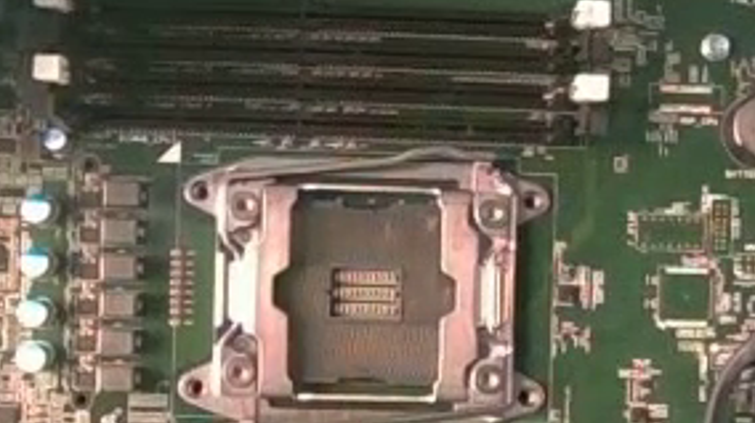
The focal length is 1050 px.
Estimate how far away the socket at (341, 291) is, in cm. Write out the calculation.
Actual span ~ 8.4 cm
Opposite edges: (218, 289), (513, 296)
Apparent span = sqrt((513 - 218)**2 + (296 - 289)**2) = 295 px
Distance from the camera = focal length * actual span / apparent span = 1050 * 8.4 / 295 = 29.9 cm
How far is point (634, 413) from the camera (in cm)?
30.2
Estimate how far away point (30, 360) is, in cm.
29.3
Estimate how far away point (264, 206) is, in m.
0.294
